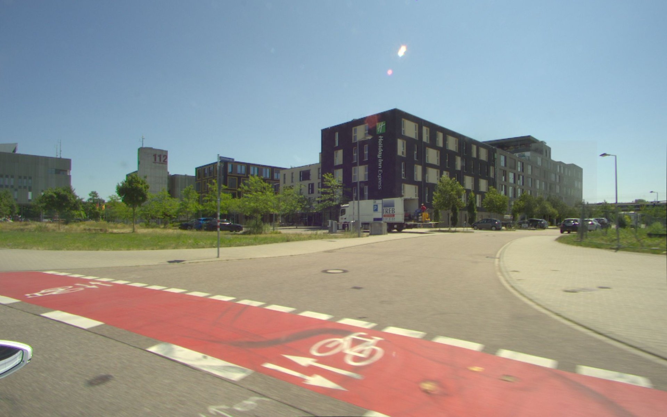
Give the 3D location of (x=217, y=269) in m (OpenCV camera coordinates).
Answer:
(-3.46, 1.55, 10.11)

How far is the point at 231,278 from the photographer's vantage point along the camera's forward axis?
27.6 feet

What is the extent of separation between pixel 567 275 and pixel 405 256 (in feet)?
18.7

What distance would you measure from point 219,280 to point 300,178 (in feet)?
235

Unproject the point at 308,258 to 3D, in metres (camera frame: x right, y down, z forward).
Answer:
(-1.01, 1.65, 13.57)

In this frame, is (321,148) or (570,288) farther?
(321,148)

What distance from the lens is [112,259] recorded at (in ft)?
40.6

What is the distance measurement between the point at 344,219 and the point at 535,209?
3273 cm

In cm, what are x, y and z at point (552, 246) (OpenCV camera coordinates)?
(1164, 161, 1814)

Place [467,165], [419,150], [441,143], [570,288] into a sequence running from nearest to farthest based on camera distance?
[570,288] < [419,150] < [441,143] < [467,165]

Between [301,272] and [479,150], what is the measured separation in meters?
66.3

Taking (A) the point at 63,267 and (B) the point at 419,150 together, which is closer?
(A) the point at 63,267

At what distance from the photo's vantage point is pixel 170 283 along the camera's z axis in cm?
776

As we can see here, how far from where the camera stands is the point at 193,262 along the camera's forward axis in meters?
11.7

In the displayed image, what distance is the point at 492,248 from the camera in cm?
1880

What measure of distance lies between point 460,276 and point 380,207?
67.9ft

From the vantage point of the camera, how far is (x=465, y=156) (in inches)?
2446

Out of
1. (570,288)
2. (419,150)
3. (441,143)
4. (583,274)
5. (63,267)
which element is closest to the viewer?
(570,288)

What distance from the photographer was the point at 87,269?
10.2m

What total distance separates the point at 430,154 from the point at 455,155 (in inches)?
332

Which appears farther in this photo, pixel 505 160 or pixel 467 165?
pixel 505 160

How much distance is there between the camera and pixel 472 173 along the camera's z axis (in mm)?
64231

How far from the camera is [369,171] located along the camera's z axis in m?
50.9
